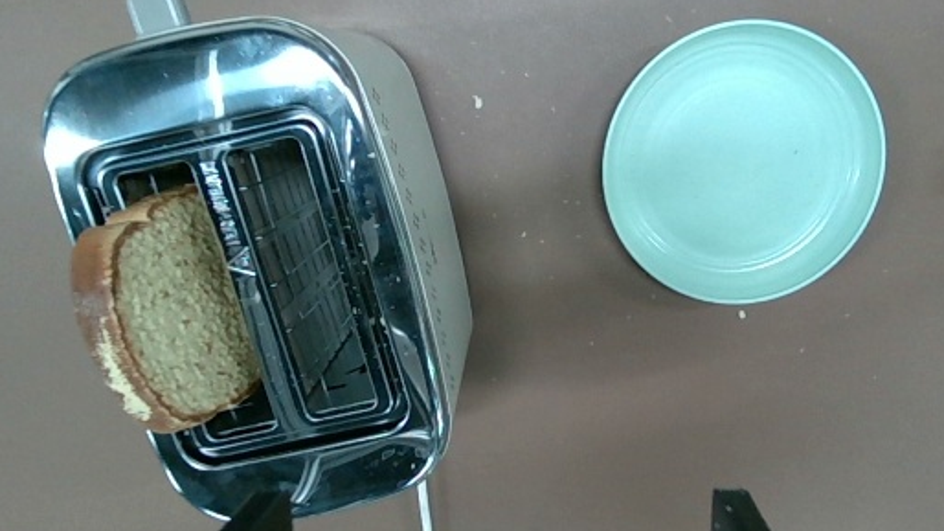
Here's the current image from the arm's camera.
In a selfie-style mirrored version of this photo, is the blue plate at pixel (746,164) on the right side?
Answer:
no
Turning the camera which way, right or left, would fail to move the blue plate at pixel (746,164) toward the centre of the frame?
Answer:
left
